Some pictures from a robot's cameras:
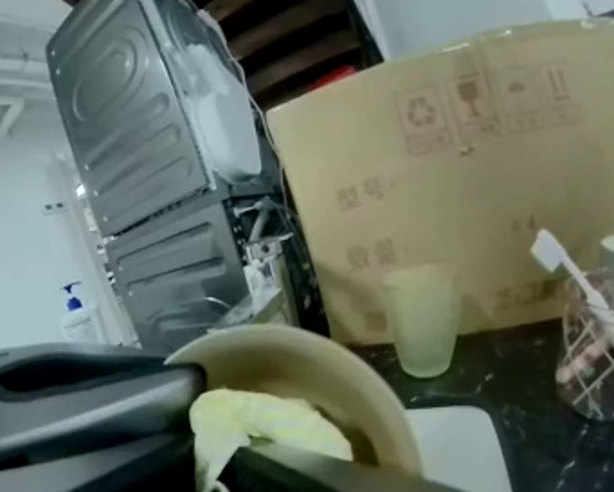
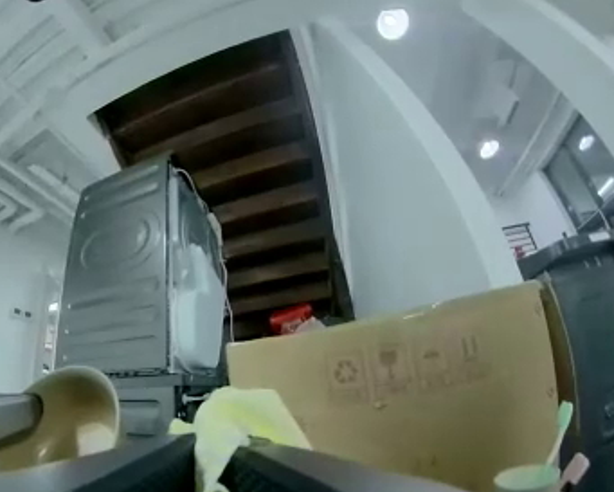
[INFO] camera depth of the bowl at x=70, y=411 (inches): 5.0
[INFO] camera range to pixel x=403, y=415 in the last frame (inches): 13.1
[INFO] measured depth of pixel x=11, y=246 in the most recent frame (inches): 55.7
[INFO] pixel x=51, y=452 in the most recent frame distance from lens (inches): 4.0
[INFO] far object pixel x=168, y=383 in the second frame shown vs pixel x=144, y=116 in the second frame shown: pixel x=144, y=116 in the second frame shown
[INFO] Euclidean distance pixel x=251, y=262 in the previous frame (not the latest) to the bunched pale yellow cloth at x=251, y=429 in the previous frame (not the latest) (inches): 9.1
